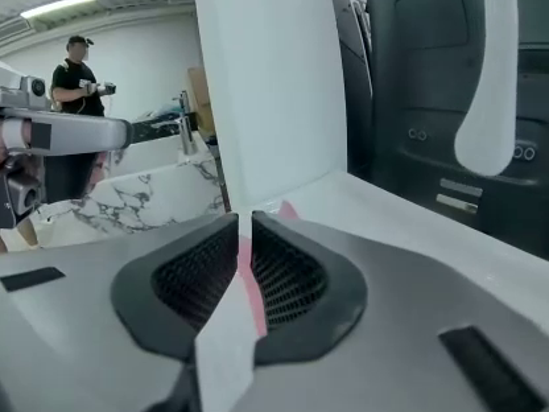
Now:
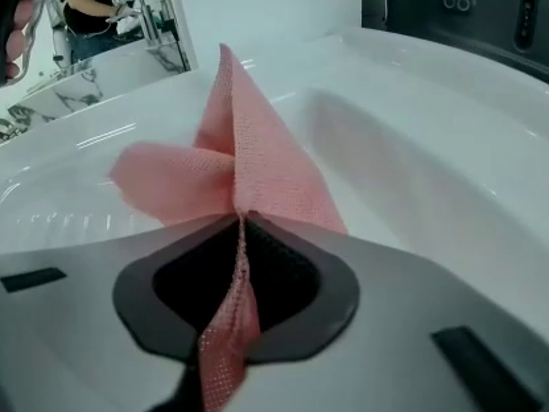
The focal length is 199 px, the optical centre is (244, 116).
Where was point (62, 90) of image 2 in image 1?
[119, 186]
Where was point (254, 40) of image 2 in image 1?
[279, 184]
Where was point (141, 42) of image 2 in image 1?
[172, 139]
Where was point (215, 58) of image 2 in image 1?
[257, 196]
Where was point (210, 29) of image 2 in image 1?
[255, 181]
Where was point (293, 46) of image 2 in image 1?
[302, 186]
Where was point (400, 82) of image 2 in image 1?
[359, 217]
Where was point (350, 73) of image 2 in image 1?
[333, 210]
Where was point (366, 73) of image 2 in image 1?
[342, 210]
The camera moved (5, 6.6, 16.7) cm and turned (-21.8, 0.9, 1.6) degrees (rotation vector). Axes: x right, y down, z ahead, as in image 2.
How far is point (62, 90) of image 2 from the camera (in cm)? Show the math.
Match in image 1: (119, 186)
Lens distortion: too large to triangulate
Depth: about 34.0 cm
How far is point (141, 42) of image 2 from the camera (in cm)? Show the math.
Match in image 1: (172, 139)
Lens distortion: too large to triangulate
Depth: about 71.0 cm
